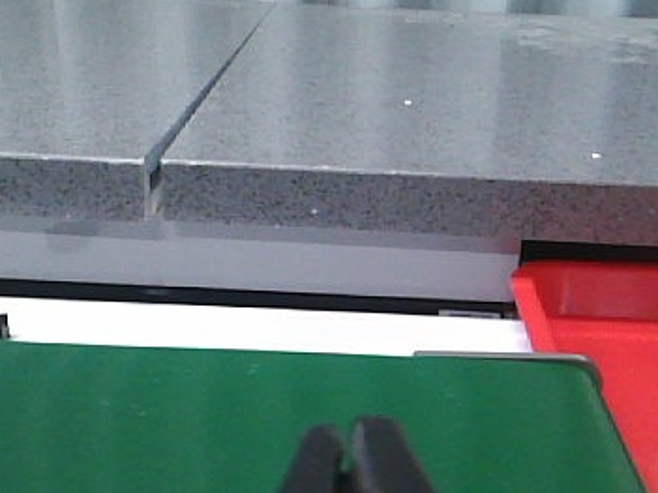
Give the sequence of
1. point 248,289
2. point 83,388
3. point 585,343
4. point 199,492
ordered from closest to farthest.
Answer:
point 199,492
point 83,388
point 585,343
point 248,289

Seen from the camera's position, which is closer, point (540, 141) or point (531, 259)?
point (531, 259)

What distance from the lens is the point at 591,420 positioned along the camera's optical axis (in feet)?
1.141

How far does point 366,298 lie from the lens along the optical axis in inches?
22.70

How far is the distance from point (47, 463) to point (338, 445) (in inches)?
9.37

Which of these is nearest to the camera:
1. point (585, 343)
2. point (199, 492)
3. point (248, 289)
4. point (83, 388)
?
point (199, 492)

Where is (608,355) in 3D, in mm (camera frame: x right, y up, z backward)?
(159, -62, -526)

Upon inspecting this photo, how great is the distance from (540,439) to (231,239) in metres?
0.273

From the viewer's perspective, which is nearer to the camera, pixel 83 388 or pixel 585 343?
pixel 83 388

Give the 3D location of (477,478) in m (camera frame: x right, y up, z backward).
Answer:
(0.050, -0.079, -0.315)

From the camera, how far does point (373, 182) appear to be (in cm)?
52.9

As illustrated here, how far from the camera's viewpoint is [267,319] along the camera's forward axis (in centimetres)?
55.6

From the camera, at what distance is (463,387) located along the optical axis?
1.205 ft

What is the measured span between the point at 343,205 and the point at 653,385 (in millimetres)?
197

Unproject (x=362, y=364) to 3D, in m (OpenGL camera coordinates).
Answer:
(0.014, -0.049, -0.380)

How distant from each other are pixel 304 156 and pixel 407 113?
12.4 cm

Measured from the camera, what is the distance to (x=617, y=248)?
549 mm

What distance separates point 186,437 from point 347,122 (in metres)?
0.327

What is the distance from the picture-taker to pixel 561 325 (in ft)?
1.824

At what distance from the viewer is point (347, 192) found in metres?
0.531

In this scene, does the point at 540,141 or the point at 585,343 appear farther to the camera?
the point at 540,141

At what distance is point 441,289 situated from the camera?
571mm

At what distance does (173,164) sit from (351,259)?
0.399 ft
